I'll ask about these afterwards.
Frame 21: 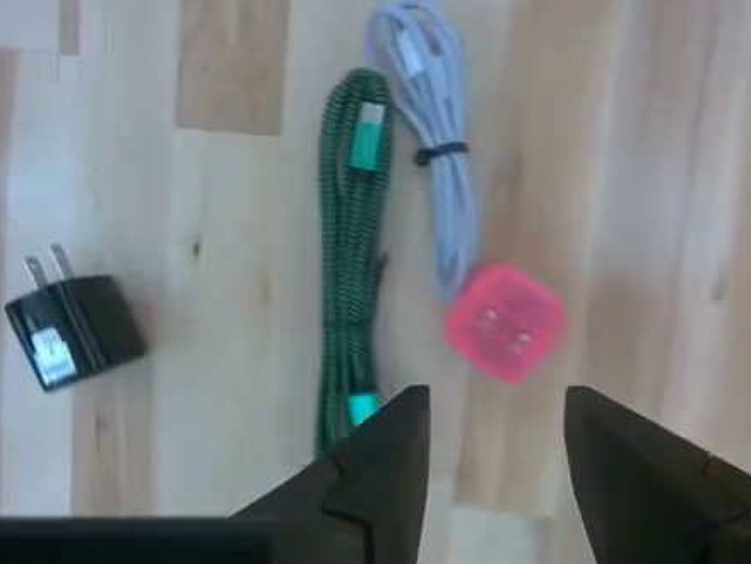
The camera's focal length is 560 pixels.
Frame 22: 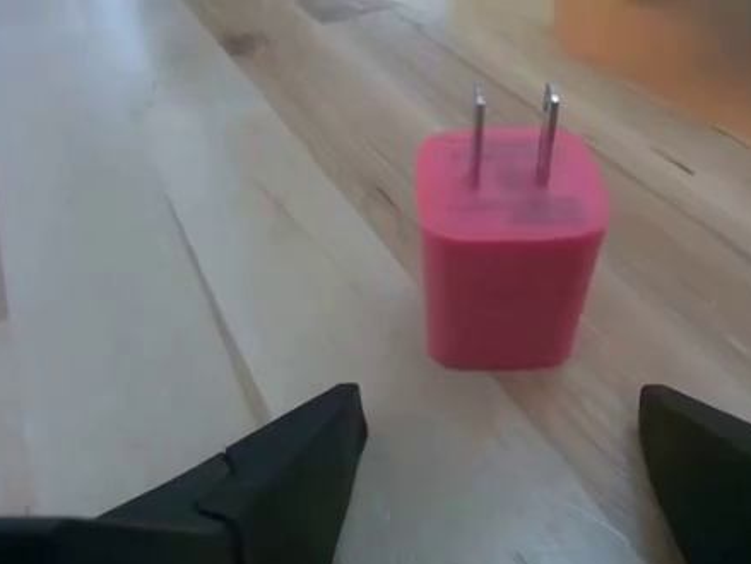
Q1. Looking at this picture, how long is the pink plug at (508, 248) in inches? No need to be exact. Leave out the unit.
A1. 2

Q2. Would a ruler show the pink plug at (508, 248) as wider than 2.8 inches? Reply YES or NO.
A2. NO

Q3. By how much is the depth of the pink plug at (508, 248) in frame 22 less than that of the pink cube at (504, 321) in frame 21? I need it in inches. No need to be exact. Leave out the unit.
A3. 4

